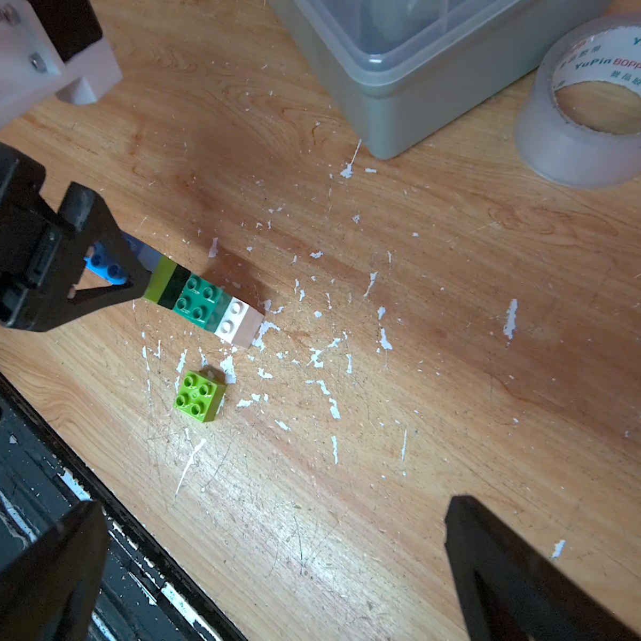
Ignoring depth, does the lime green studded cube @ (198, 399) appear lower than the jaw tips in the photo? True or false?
False.
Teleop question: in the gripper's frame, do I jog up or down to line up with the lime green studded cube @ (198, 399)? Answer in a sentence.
In gripper coordinates, pointing straight at the lime green studded cube @ (198, 399) requires the gripper to move down.
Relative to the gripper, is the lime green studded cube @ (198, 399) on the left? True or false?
true
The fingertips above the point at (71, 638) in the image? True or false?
True.
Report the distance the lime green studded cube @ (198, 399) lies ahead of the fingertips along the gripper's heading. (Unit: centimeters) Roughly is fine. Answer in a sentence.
Ignoring sideways offset, the lime green studded cube @ (198, 399) is ahead of the fingertips along the gripper's pointing direction by 18cm.
